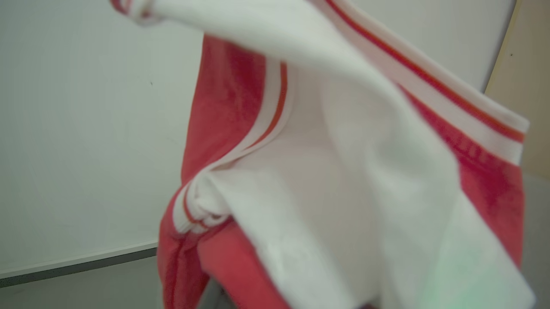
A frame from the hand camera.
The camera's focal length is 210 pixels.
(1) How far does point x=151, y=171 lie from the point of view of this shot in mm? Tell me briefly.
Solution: 629 millimeters from the camera.
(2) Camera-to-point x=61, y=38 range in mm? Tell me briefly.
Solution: Point x=61, y=38 sits about 443 millimeters away.
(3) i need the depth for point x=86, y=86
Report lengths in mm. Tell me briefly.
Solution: Looks like 496 millimeters.
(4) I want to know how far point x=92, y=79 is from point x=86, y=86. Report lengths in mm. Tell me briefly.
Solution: Best guess: 23 millimeters.
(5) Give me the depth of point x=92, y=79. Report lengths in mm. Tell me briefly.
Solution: Somewhere near 494 millimeters.
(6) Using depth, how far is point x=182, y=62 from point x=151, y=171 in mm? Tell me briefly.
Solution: 328 millimeters
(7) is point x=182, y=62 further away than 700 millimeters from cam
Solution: no
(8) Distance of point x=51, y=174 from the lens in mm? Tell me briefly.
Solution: Somewhere near 551 millimeters.
